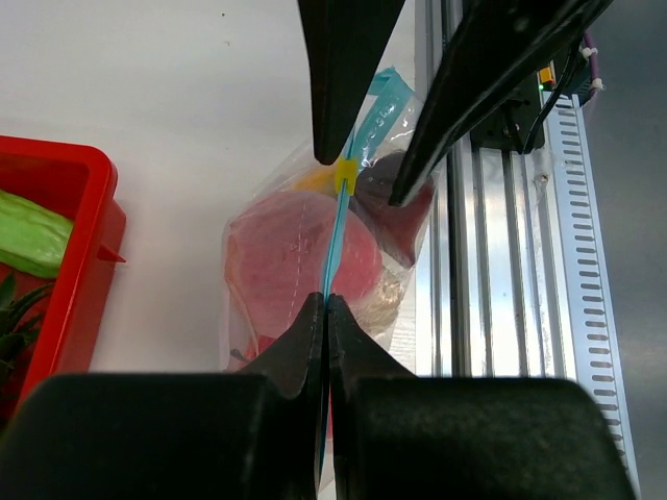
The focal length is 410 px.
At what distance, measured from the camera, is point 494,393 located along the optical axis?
1.28 inches

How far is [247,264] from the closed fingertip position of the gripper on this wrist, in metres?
0.05

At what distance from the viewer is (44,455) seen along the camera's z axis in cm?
2.9

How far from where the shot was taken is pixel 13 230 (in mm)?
273

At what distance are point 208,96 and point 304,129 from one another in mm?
95

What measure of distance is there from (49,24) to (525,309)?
512 millimetres

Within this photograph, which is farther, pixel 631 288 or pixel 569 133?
pixel 569 133

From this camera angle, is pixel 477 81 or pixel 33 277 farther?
pixel 33 277

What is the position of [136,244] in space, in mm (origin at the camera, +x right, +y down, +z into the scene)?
(-162, -8, 328)

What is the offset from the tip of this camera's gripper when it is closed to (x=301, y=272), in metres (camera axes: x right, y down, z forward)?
(-0.012, -0.012, 0.018)

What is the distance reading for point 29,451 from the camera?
2.9 centimetres

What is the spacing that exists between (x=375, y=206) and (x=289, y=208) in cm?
4.2

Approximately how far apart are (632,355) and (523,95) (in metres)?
0.26

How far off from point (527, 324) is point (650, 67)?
1.101 feet

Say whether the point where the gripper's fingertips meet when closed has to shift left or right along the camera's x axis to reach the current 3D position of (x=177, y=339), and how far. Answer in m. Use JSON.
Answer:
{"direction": "left", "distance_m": 0.118}

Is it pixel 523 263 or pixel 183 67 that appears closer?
pixel 523 263

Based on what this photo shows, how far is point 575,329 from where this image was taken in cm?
34.1

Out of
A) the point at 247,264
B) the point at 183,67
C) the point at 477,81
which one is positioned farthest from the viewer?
the point at 183,67

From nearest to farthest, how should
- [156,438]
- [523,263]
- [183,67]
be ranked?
[156,438] → [523,263] → [183,67]

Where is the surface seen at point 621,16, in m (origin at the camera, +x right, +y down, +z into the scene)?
(0.326, -0.271, 0.458)

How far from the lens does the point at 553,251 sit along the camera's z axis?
361 millimetres

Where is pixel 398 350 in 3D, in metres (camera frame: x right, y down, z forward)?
(0.051, 0.077, 0.325)

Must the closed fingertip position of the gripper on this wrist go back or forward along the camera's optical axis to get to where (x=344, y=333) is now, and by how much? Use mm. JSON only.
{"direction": "back", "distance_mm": 46}

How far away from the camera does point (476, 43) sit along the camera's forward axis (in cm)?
9.1

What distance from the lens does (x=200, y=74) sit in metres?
0.38

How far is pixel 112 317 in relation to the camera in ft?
1.01

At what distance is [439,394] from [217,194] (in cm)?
34.0
